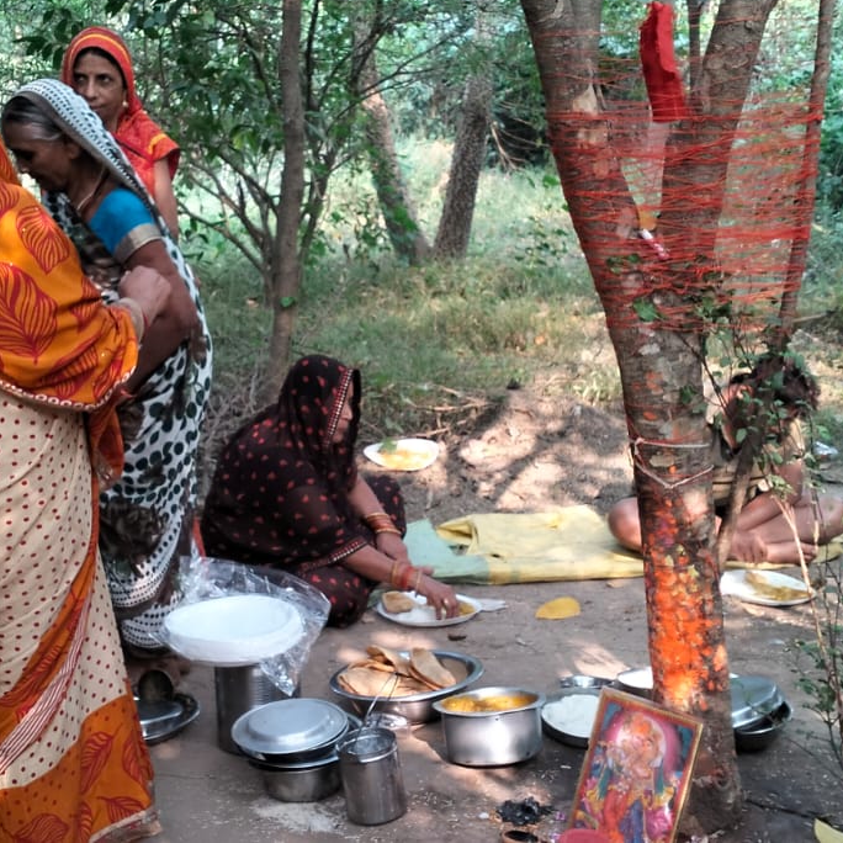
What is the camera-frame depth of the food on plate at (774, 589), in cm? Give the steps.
Edges: (744, 580), (811, 593)
True size parallel to the image plane ≈ 24.2 cm
Size in the image = sqrt((811 - 744)^2 + (593 - 580)^2) = 68 px
Focal length ≈ 1330 px
Depth = focal length * true size / size in the image = 1330 * 24.2 / 68 = 473.3 cm
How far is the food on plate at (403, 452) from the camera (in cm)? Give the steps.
Edges: (375, 452), (441, 452)
True size parallel to the image plane ≈ 31.0 cm
Size in the image = 441 - 375 = 66 px
Depth = focal length * true size / size in the image = 1330 * 31.0 / 66 = 624.7 cm
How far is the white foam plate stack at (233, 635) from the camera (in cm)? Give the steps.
Edges: (165, 638), (303, 623)
True size parallel to the image plane ≈ 36.3 cm
Size in the image = sqrt((303 - 165)^2 + (638 - 623)^2) = 139 px
Depth = focal length * true size / size in the image = 1330 * 36.3 / 139 = 347.3 cm
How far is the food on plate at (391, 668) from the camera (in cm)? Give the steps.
Edges: (340, 676), (457, 682)
True size parallel to the image plane ≈ 32.4 cm
Size in the image = sqrt((457 - 340)^2 + (682 - 676)^2) = 117 px
Depth = focal length * true size / size in the image = 1330 * 32.4 / 117 = 368.3 cm
